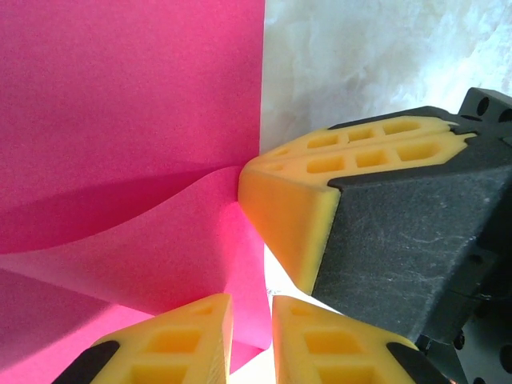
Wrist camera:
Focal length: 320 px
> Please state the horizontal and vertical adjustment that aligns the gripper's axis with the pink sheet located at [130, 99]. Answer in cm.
3.1 cm to the left and 5.9 cm up
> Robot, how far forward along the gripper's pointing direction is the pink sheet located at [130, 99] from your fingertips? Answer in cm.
1.3 cm
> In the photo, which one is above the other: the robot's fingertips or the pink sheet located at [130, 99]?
the pink sheet located at [130, 99]
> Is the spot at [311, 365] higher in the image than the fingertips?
no
